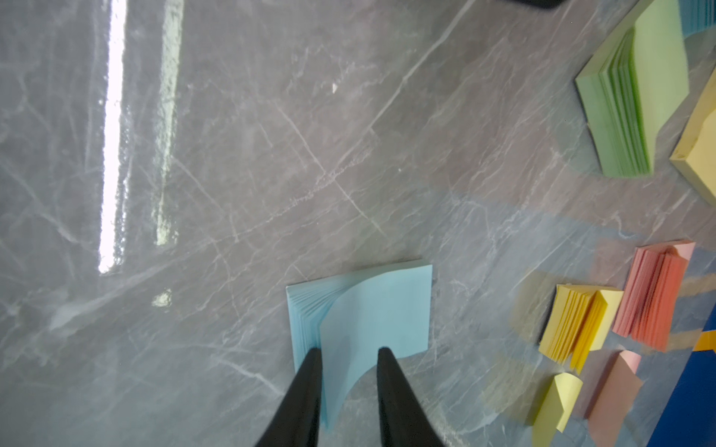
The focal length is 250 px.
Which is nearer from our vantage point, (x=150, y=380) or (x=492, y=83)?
(x=150, y=380)

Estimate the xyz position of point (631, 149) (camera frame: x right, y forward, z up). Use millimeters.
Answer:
(172, 152, 39)

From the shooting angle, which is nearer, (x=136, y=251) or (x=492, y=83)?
(x=136, y=251)

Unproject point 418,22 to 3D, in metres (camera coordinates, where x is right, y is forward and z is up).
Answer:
(0.030, 0.112, 0.081)

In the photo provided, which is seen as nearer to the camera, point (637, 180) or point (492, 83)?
point (492, 83)

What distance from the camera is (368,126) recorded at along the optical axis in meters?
0.116

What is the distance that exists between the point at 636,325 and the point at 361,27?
0.323 m

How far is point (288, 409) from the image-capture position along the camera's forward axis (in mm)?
66

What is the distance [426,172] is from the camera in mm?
131

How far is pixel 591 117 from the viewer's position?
155 mm

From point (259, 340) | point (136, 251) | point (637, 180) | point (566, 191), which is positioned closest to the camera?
point (136, 251)

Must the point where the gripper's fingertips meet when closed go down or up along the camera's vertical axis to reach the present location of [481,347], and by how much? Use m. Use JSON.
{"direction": "down", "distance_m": 0.035}

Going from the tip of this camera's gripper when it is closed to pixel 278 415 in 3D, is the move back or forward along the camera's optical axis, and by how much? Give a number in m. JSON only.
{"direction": "back", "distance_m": 0.031}

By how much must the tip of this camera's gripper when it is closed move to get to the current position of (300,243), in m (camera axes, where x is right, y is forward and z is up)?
(-0.024, 0.023, 0.039)

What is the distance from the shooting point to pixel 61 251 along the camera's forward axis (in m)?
0.090

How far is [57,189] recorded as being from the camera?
86mm

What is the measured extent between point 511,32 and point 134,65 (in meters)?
0.167

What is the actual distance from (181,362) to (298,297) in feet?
0.192

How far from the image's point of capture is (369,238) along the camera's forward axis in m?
0.129

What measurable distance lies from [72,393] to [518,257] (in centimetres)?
23.9

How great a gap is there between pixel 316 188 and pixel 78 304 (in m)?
0.100

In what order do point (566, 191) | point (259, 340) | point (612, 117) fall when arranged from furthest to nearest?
1. point (566, 191)
2. point (612, 117)
3. point (259, 340)

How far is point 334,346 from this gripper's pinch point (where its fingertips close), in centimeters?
2.3

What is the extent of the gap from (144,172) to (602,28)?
247 mm

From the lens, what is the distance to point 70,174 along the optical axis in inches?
3.40

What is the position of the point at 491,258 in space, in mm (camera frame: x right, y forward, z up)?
(91, 161, -24)

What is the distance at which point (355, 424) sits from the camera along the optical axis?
156mm
